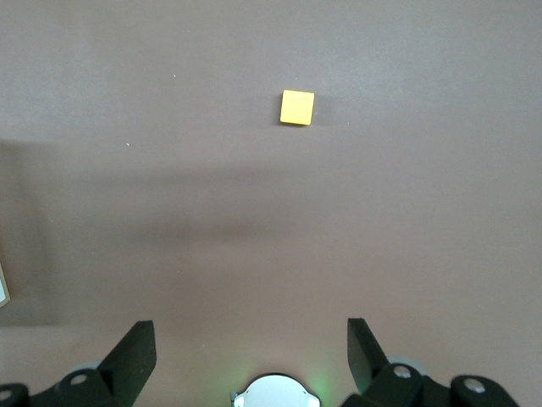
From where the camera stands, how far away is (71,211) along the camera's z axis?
25.47 inches

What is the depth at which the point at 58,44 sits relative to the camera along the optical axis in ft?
1.868

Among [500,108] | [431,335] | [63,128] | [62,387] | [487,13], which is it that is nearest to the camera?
[62,387]

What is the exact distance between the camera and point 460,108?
56.1 cm

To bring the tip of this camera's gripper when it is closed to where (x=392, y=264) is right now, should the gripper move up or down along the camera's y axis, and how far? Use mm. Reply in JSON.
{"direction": "down", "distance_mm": 58}

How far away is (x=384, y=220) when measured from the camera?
2.026ft

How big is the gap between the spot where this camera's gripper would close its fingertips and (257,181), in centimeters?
46.0

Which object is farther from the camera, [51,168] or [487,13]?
[51,168]

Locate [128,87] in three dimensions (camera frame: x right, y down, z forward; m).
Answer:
(-0.259, -0.209, 0.582)

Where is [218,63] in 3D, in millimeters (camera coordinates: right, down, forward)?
(-95, -244, 563)

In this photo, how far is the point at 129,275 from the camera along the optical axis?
0.676m

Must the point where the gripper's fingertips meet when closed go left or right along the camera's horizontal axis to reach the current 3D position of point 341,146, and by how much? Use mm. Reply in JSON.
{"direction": "right", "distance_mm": 134}

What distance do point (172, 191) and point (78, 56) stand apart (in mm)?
285

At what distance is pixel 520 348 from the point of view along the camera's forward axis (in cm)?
66.8

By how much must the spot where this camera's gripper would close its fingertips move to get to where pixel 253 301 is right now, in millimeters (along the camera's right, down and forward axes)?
(-29, 139, 512)

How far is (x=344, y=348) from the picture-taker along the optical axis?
69.2cm

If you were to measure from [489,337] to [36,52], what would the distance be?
102.3 centimetres

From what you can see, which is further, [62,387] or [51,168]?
[51,168]

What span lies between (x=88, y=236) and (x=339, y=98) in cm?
55.5

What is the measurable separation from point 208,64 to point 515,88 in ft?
1.714

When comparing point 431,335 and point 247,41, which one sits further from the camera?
point 431,335

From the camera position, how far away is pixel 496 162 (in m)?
0.579

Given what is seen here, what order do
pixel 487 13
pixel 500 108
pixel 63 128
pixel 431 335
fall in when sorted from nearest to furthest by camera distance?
1. pixel 487 13
2. pixel 500 108
3. pixel 63 128
4. pixel 431 335

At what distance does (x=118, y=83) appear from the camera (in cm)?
58.0

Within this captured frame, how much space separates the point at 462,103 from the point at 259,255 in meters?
0.456

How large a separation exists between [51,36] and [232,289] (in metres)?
0.566

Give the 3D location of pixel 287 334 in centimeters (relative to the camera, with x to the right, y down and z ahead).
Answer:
(3.0, 27.4, 69.1)
